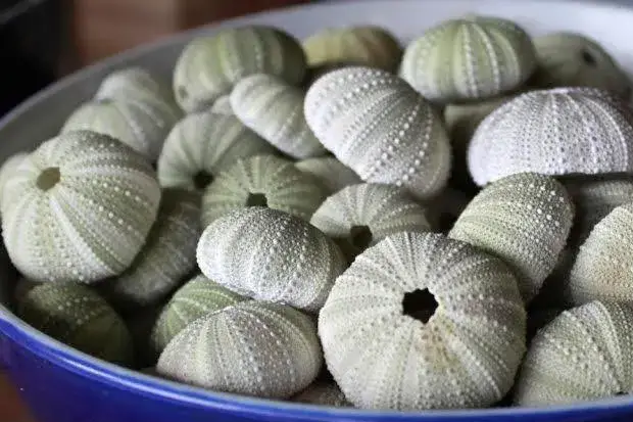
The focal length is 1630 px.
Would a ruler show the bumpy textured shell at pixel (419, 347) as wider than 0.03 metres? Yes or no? Yes
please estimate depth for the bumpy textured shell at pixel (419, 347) 0.430 metres
